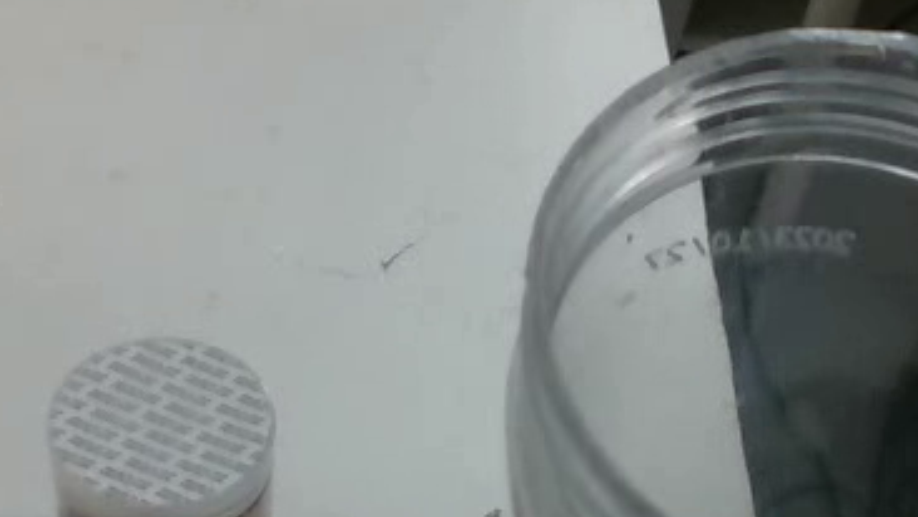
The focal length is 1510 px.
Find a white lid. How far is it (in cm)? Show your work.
Pixel: (161, 425)
Opposite edges: (48, 439), (272, 439)
Span in pixels = 272 − 48 = 224 px
Real span ≈ 6.1 cm
Distance = focal length × real span ÷ span in pixels = 1510 × 6.1 ÷ 224 = 41.1 cm
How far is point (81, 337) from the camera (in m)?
0.61
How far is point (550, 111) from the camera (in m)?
0.74
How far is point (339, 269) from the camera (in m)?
0.65
